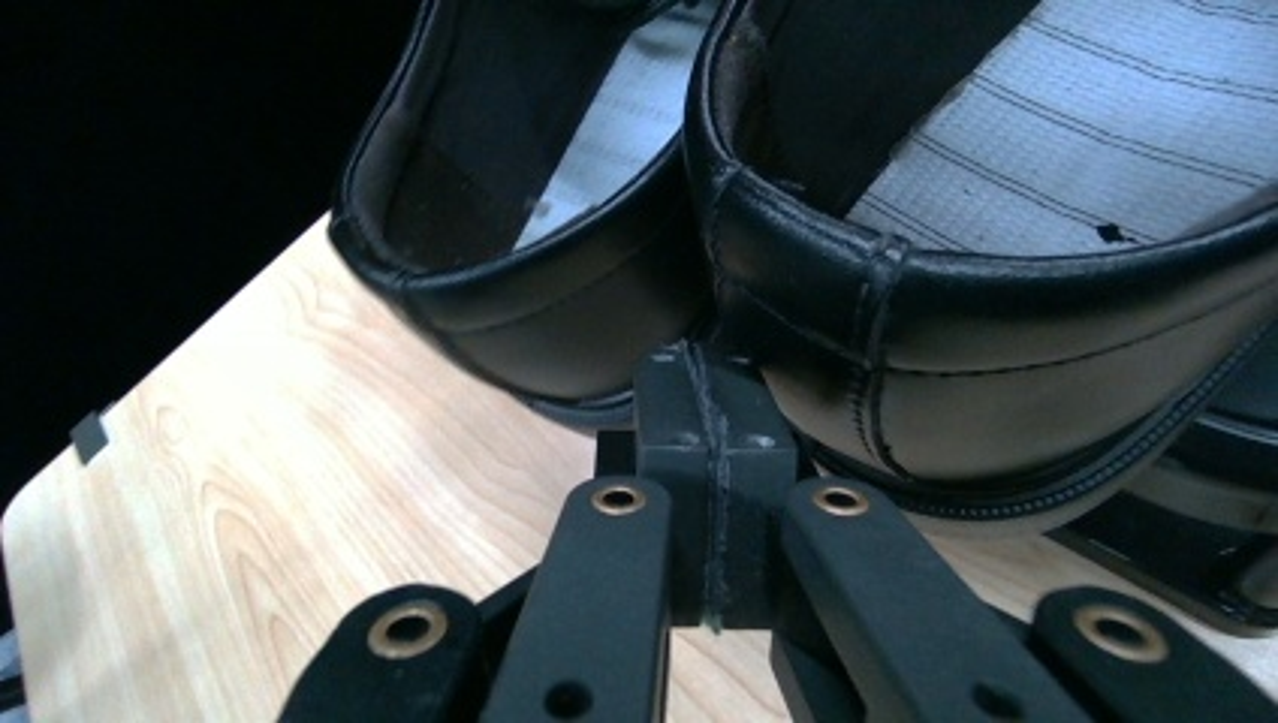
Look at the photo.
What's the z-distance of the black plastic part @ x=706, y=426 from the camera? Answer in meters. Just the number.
0.104
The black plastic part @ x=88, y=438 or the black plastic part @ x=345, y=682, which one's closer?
black plastic part @ x=345, y=682
